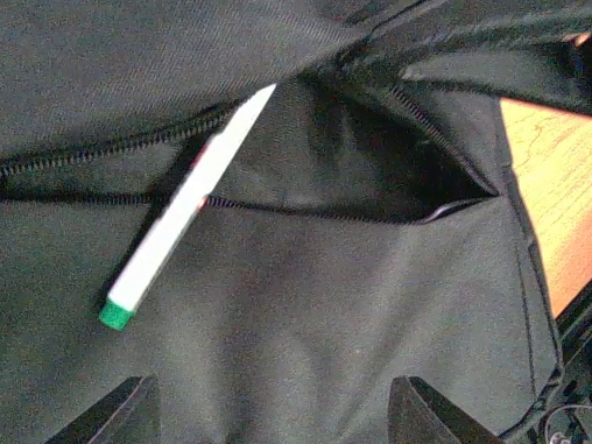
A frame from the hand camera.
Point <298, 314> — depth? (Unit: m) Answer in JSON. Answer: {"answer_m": 0.169}
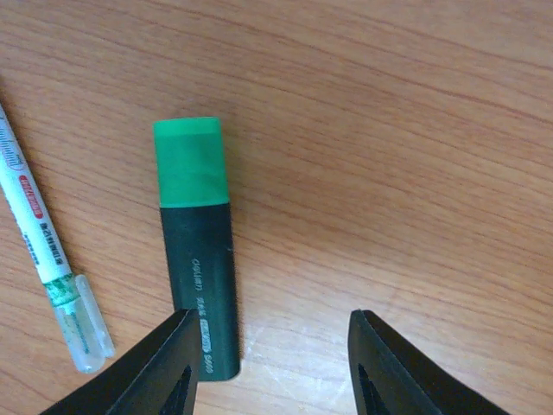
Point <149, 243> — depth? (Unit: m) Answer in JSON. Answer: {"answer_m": 0.143}
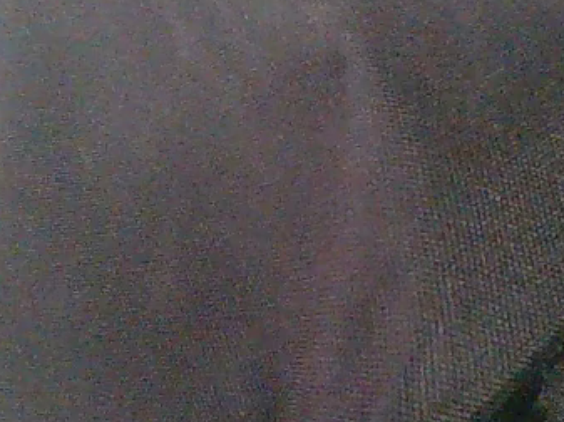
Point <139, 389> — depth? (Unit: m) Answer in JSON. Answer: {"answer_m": 0.147}
